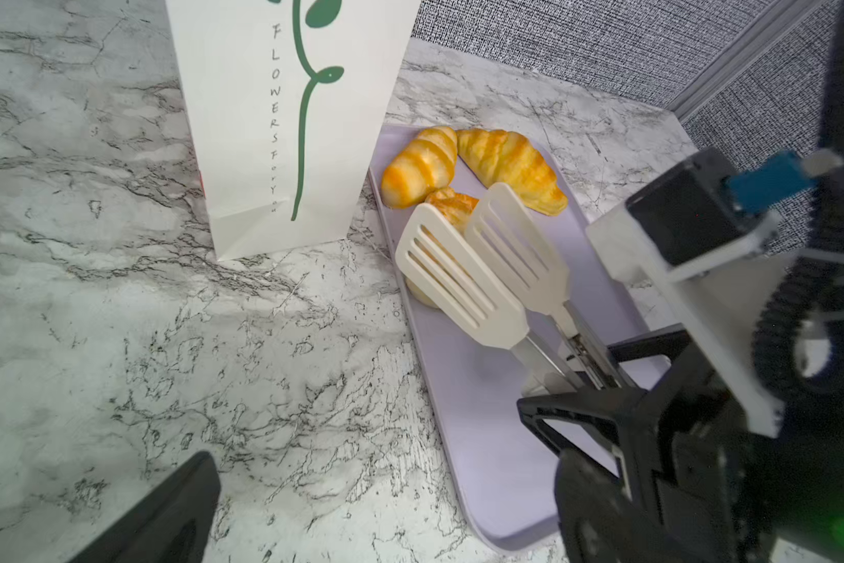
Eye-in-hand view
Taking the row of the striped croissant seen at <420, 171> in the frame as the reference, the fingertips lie below it.
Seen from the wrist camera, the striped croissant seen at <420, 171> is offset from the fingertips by 4.1 centimeters to the right.
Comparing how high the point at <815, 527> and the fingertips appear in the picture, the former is lower.
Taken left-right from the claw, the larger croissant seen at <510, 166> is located 14.4 centimeters to the right.
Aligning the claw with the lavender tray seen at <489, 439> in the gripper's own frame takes 8.6 centimeters to the right and 14.4 centimeters down.
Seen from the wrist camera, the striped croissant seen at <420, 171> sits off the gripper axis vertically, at 1.9 centimeters up.
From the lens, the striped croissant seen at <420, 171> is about 33.9 centimeters away.
